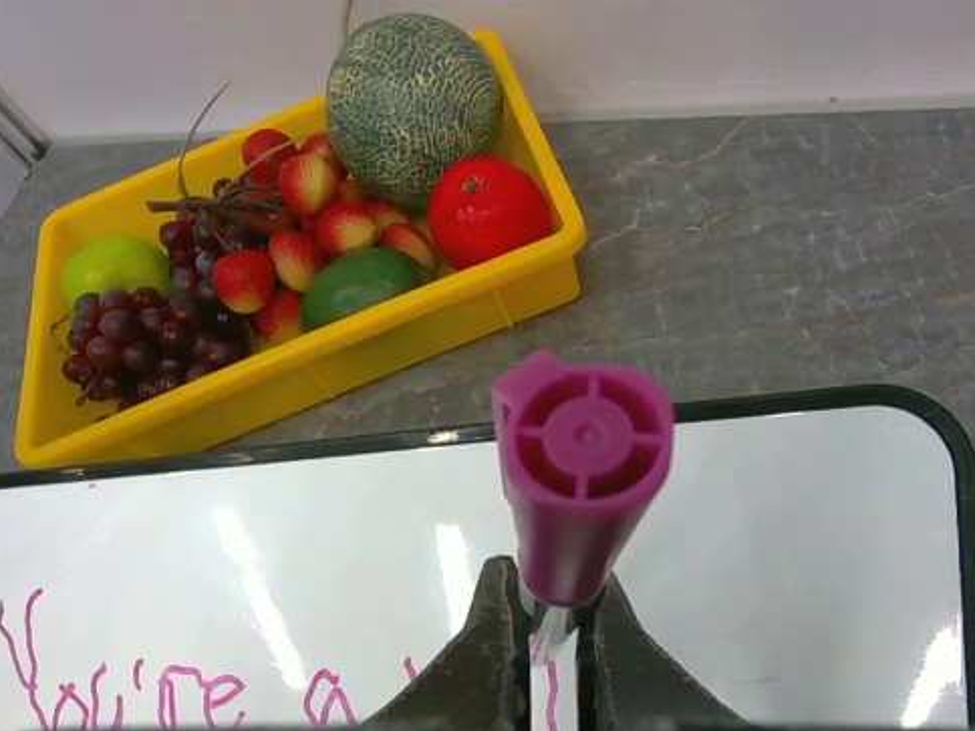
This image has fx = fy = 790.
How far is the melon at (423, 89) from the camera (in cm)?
51.0
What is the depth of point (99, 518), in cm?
26.9
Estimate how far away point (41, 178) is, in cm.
75.3
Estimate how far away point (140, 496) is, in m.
0.26
